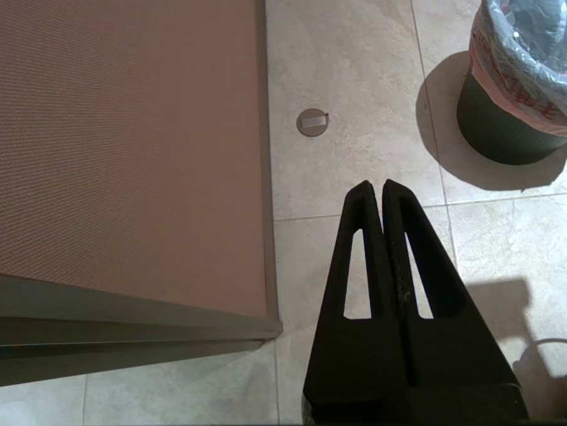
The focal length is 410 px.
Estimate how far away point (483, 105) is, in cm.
64.7
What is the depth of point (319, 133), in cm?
77.0
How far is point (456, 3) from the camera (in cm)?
88.0
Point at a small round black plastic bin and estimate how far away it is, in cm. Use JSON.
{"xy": [500, 136], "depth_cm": 68.0}
